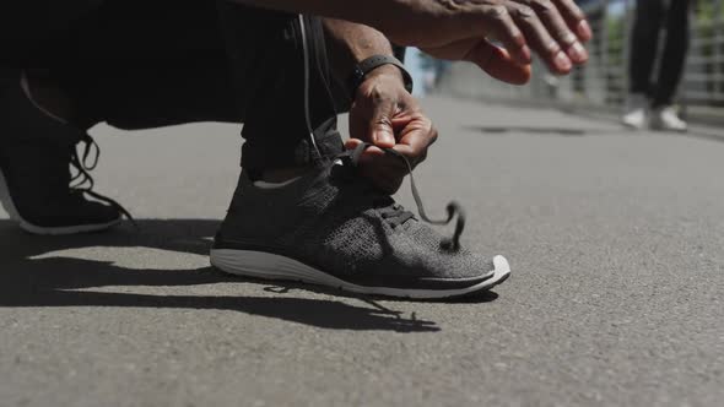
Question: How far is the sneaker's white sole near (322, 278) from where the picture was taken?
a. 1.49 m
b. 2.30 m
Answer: a. 1.49 m

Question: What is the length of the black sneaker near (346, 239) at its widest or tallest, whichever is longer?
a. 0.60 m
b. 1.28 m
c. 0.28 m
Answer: c. 0.28 m

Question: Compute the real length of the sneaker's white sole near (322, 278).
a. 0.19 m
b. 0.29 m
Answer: b. 0.29 m

